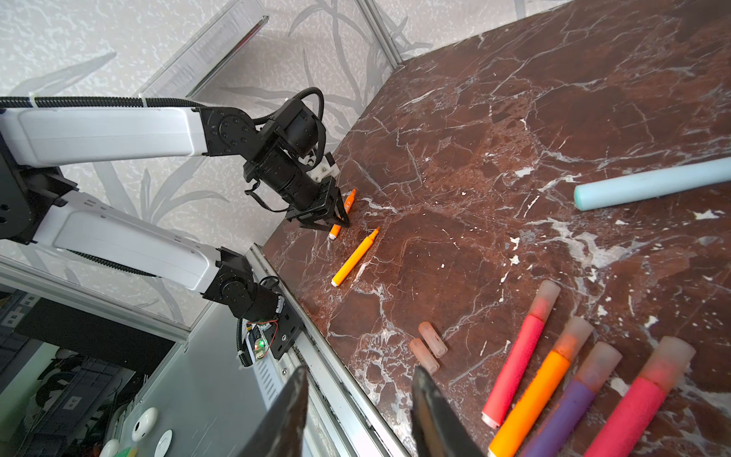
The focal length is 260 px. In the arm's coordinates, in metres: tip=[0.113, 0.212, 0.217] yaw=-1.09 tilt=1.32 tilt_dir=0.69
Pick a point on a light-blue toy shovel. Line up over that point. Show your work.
Light-blue toy shovel: at (652, 184)
Spot straight below the gripper: (503, 442)
Error right in the picture ≈ 0.191 m
Error up in the picture ≈ 0.157 m
Picture right, in the arm's axes = (cos(yaw), sin(yaw)) = (cos(-1.09), sin(-1.09)) = (0.462, -0.887)
Picture up, in the arm's axes = (-sin(yaw), cos(yaw)) = (0.887, 0.462)
Move = error right · picture right + error up · picture up = 0.191 · (0.462, -0.887) + 0.157 · (0.887, 0.462) = (0.228, -0.097) m
Target = tip + move = (0.113, 0.212) + (0.228, -0.097) = (0.341, 0.115) m
Distance to move = √(0.228² + (-0.097)²) = 0.248 m
Lined up before the move (within 0.02 m)? 0.248 ≥ 0.02, so no
